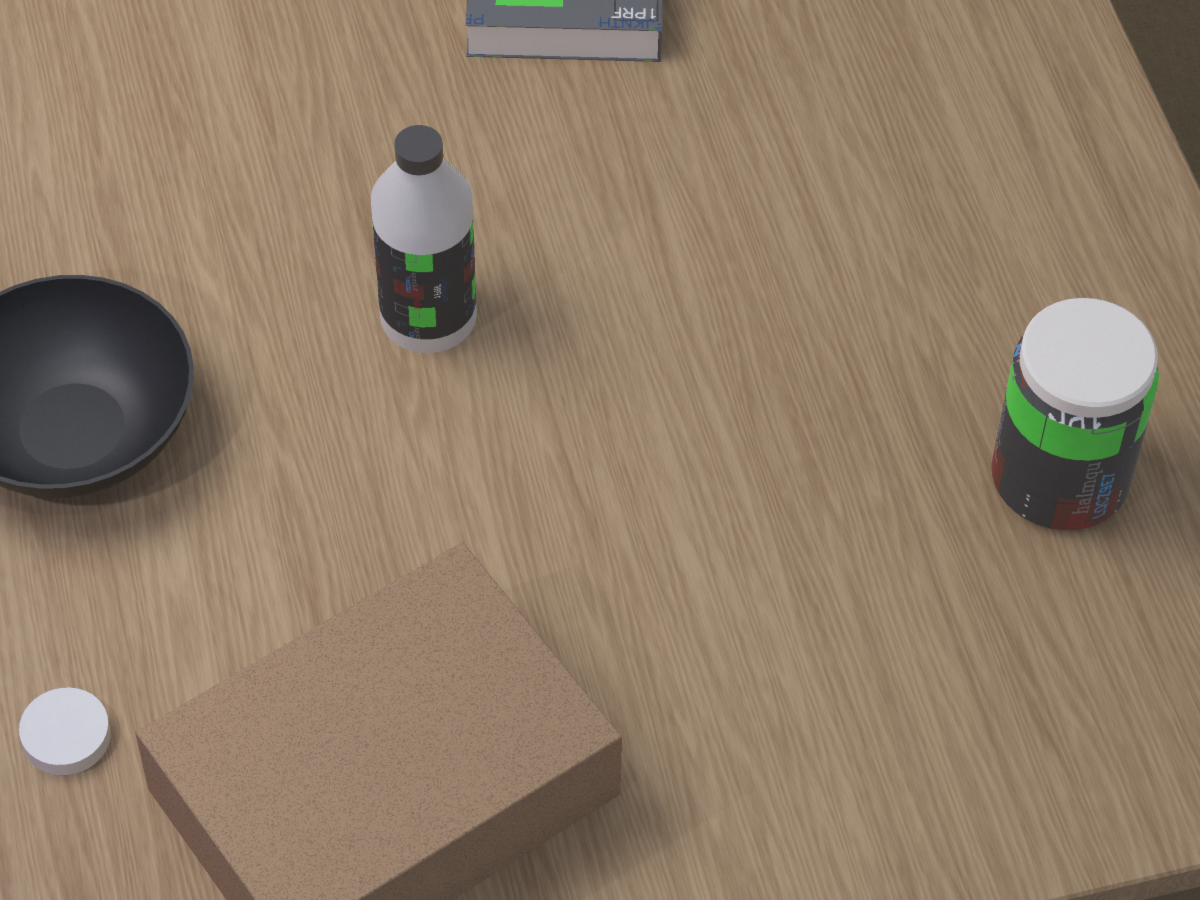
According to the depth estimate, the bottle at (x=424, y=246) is 1.9 m from the camera.
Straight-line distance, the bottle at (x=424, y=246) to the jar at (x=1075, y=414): 0.4 m.
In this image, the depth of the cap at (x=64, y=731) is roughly 1.9 m.
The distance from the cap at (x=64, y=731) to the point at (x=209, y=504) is 0.2 m.
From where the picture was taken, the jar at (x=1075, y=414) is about 1.9 m away.
